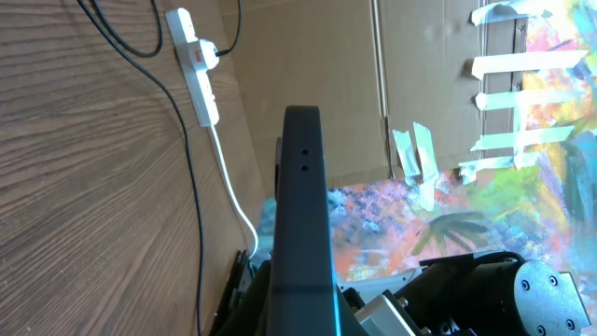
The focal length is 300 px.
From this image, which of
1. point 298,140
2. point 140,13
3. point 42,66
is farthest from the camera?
point 140,13

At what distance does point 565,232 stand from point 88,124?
4.901 ft

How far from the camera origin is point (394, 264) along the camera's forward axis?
47.42 inches

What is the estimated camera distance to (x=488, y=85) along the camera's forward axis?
940mm

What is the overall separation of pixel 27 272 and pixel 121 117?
7.39 inches

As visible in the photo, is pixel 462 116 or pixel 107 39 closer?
pixel 107 39

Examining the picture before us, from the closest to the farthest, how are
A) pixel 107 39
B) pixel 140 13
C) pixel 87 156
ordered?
pixel 87 156 → pixel 107 39 → pixel 140 13

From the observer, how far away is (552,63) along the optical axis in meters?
0.918

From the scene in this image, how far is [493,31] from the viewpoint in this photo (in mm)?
882

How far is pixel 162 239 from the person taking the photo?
389mm

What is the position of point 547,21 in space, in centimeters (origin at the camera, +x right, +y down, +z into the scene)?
(72.3, -43.0, 87.5)

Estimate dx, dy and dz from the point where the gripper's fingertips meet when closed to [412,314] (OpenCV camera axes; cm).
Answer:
(9.4, 8.5, 15.1)

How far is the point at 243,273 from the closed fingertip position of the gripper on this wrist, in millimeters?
575

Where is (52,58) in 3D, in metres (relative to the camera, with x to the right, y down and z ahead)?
(-0.218, -0.098, 0.266)

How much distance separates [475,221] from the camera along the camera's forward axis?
3.697ft

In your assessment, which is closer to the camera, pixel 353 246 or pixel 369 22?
pixel 369 22

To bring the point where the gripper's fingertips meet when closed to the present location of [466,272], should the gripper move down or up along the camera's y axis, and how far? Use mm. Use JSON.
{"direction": "down", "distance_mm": 49}

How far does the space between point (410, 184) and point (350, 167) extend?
9.08 inches

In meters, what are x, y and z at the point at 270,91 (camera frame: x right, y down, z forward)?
(-0.089, -0.240, 0.950)

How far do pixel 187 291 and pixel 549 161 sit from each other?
1.202m

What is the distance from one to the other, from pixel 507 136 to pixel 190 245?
104.2cm

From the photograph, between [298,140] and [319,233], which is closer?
[319,233]

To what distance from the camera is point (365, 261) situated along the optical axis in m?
1.197

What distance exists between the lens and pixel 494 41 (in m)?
0.893

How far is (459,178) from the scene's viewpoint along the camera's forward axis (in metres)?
1.066

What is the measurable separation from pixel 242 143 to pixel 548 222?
1146 mm

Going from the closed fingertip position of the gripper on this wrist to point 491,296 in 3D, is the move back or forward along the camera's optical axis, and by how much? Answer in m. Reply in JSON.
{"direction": "forward", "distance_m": 0.110}
